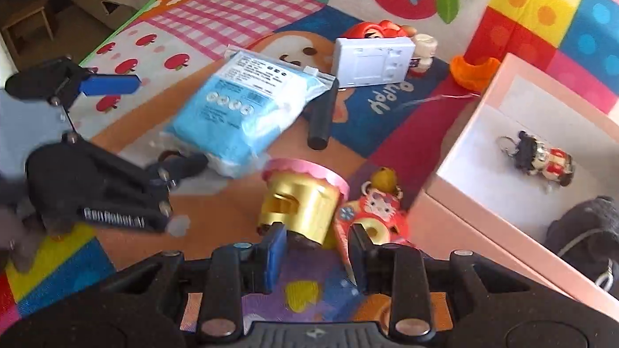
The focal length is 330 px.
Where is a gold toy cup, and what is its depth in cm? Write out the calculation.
Pixel: (300, 203)
Endpoints: (266, 190), (336, 208)
Apparent span = √((336 - 266)² + (208 - 190)²) = 72 px
True span ≈ 4.3 cm
Distance from the camera = focal length · true span / apparent span = 330 · 4.3 / 72 = 19.7 cm
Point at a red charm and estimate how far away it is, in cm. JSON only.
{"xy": [373, 214], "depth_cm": 20.0}
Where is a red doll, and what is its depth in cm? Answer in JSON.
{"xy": [373, 31], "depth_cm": 30.7}
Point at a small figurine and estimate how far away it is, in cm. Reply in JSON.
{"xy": [541, 159], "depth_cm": 23.9}
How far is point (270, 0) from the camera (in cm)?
44.8
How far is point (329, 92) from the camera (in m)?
0.281
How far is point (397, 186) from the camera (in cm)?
22.6
